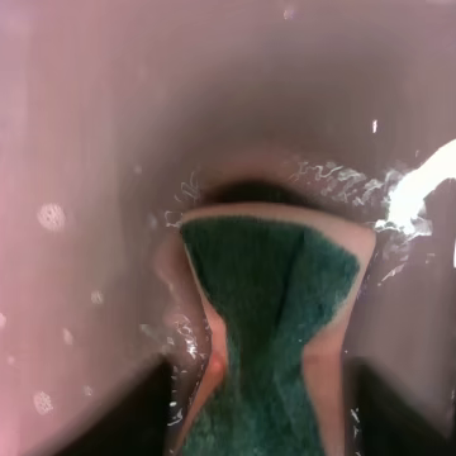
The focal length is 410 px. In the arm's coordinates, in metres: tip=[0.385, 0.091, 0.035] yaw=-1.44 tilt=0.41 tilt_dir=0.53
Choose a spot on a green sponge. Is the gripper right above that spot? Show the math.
Green sponge: pixel (270, 285)
Going straight down, the gripper lands at: (260, 375)
Error right in the image ≈ 0.003 m
Error up in the image ≈ 0.022 m
Image right, in the arm's axes = (cos(yaw), sin(yaw)) = (cos(-1.44), sin(-1.44)) = (0.130, -0.991)
Image up, in the arm's axes = (-sin(yaw), cos(yaw)) = (0.991, 0.130)
Move = error right * image right + error up * image up = 0.003 * (0.130, -0.991) + 0.022 * (0.991, 0.130) = (0.022, 0.000) m
Target = tip + move = (0.385, 0.091) + (0.022, 0.000) = (0.407, 0.091) m
Distance to move = sqrt(0.022^2 + 0.000^2) = 0.022 m
Lined up (within 0.02 m)? 0.022 >= 0.02, so no
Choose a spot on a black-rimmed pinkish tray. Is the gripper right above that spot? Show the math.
Black-rimmed pinkish tray: pixel (62, 152)
Going straight down, the gripper lands at: (260, 375)
Error right in the image ≈ -0.074 m
Error up in the image ≈ 0.055 m
Image right, in the arm's axes = (cos(yaw), sin(yaw)) = (cos(-1.44), sin(-1.44)) = (0.130, -0.991)
Image up, in the arm's axes = (-sin(yaw), cos(yaw)) = (0.991, 0.130)
Move = error right * image right + error up * image up = -0.074 * (0.130, -0.991) + 0.055 * (0.991, 0.130) = (0.045, 0.080) m
Target = tip + move = (0.385, 0.091) + (0.045, 0.080) = (0.430, 0.171) m
Distance to move = sqrt(0.045^2 + 0.080^2) = 0.092 m
Lined up (within 0.02 m)? 0.092 >= 0.02, so no
